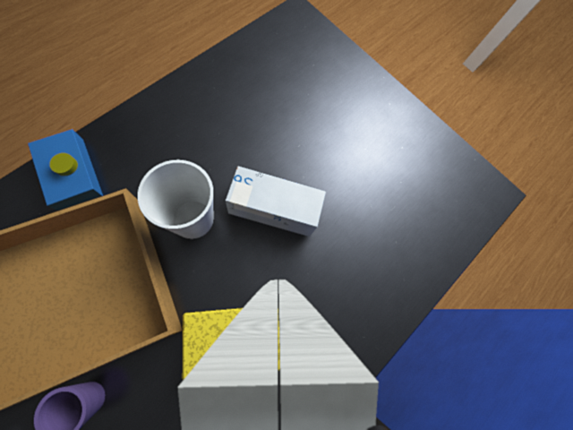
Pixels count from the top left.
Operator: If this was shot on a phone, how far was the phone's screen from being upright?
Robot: roughly 72°
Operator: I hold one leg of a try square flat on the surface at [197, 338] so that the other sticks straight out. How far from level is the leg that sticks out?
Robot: roughly 90°
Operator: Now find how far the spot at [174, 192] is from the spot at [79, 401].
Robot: roughly 266 mm
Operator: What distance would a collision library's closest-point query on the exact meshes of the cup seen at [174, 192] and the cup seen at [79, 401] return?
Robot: roughly 183 mm
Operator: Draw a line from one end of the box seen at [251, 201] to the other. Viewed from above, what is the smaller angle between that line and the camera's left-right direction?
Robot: roughly 15°
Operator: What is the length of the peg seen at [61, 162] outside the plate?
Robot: roughly 11 mm
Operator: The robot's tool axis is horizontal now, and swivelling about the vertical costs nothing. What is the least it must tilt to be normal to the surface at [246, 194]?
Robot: roughly 90°
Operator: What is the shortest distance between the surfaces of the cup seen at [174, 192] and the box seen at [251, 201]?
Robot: roughly 16 mm
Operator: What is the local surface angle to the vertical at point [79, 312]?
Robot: roughly 90°
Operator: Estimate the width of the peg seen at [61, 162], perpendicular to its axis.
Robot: roughly 29 mm
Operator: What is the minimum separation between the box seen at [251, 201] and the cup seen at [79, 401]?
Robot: roughly 251 mm
